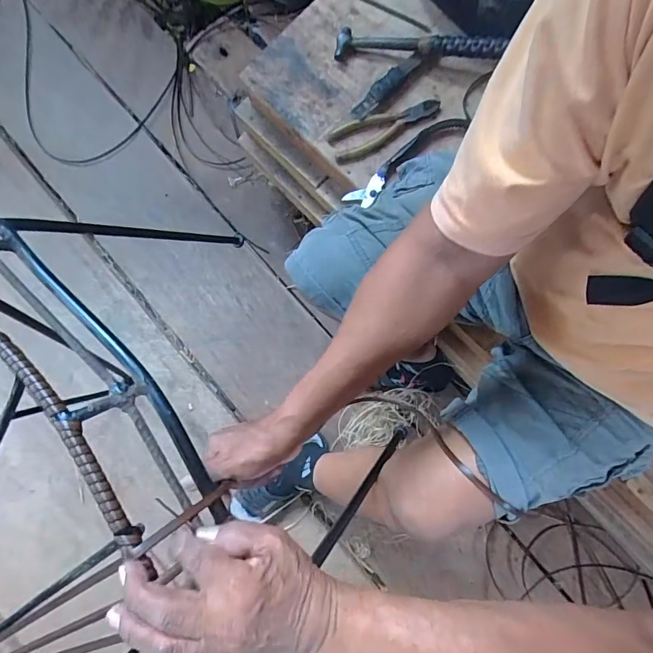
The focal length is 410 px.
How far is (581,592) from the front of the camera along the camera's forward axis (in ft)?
2.676

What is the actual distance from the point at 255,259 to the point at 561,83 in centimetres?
77.7

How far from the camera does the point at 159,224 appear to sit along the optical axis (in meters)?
0.937

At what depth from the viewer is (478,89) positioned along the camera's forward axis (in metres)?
0.615

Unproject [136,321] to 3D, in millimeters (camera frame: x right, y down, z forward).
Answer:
(-428, -12, 930)

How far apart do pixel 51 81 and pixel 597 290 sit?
4.277 feet

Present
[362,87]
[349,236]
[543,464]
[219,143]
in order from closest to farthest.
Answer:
1. [543,464]
2. [349,236]
3. [362,87]
4. [219,143]

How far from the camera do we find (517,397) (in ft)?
1.553

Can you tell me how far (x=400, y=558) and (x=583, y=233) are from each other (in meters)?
0.742

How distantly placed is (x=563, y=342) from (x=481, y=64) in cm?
44.0

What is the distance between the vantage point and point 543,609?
0.935ft

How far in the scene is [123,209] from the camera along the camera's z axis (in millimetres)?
934

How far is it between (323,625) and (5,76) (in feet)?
4.528

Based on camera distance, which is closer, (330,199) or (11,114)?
(330,199)

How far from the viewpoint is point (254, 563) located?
282mm

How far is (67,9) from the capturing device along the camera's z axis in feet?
3.585

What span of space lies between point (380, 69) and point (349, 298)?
0.372 m

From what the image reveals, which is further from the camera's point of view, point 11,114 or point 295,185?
point 11,114

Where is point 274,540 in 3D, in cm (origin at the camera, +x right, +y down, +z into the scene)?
(-3.7, 15.4, 29.7)

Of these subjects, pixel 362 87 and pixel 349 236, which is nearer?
pixel 349 236

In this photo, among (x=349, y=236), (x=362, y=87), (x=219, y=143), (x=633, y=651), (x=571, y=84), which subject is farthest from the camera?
(x=219, y=143)

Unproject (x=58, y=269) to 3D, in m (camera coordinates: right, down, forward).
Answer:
(-0.602, -0.129, 0.926)

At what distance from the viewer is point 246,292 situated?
931 millimetres
